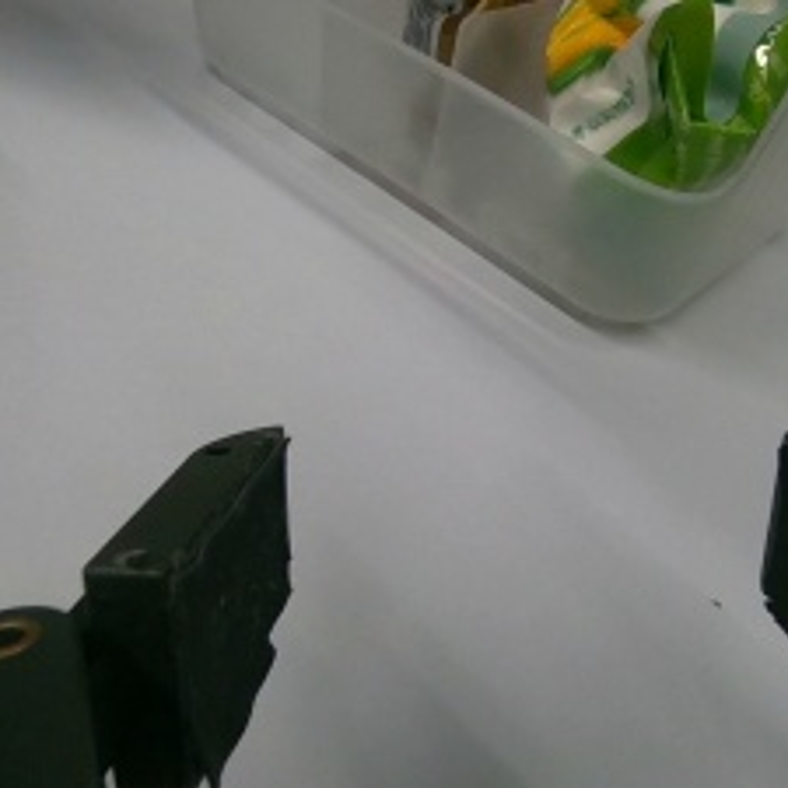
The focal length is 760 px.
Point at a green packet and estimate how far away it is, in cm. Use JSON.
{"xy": [674, 71], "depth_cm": 17.2}
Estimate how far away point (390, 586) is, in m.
0.158
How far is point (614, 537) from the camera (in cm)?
17.6
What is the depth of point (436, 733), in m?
0.139
